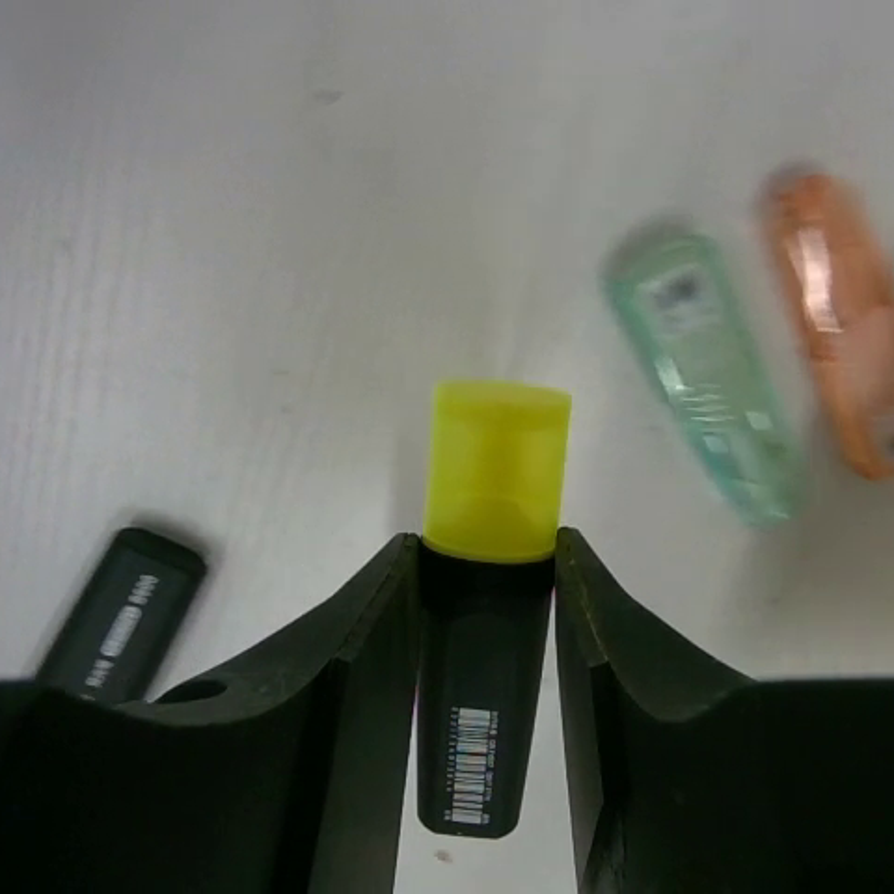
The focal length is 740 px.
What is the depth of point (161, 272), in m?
0.16
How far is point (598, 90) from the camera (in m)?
0.17
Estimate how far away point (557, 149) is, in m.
0.17
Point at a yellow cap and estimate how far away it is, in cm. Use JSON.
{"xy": [498, 455], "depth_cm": 13.0}
